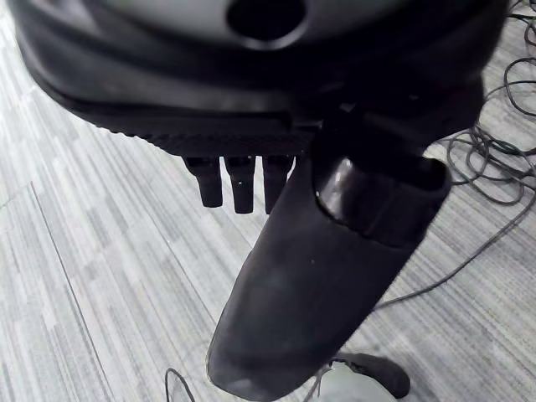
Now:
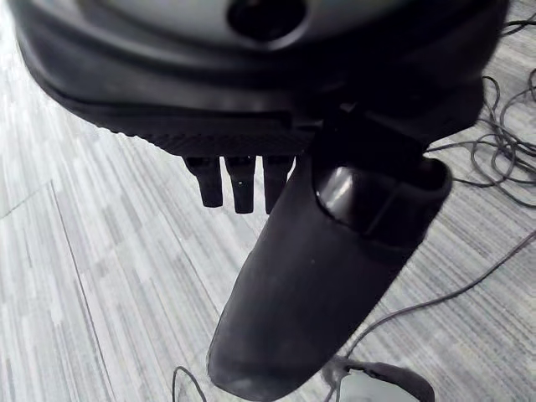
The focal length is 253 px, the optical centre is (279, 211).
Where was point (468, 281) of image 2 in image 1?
[442, 276]
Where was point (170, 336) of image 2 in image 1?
[163, 335]
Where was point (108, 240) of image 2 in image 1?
[95, 243]
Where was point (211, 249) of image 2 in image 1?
[199, 250]
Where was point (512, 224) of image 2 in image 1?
[483, 220]
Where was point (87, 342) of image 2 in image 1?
[82, 344]
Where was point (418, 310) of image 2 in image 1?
[396, 303]
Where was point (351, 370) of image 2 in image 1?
[334, 363]
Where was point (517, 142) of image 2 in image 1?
[491, 140]
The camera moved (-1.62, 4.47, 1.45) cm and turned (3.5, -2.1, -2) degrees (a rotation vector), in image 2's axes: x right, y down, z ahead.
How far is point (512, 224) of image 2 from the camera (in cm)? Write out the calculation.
Same point in image 1: (483, 220)
Lens distortion: small
With the camera's turn undone = (483, 220) rotated by (-3.5, 2.1, 2) degrees = (499, 244)
Disparity in y = 244 - 224 = 20 px
Pixels from centre = 244 - 211 = 33 px
Depth = (focal length · move down - pixels from centre · move ahead) / disparity = (253 · 4.47 - 33 · 1.45) / 20 = (1130.91 - 47.85) / 20 = 1083.06 / 20 = 54.2 cm
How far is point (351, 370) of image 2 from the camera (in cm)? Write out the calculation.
Same point in image 1: (334, 363)
Lens distortion: small
With the camera's turn undone = (334, 363) rotated by (-3.5, 2.1, 2) degrees = (340, 388)
Disparity in y = 388 - 370 = 18 px
Pixels from centre = 388 - 211 = 177 px
Depth = (focal length · move down - pixels from centre · move ahead) / disparity = (253 · 4.47 - 177 · 1.45) / 18 = (1130.91 - 256.65) / 18 = 874.26 / 18 = 48.6 cm
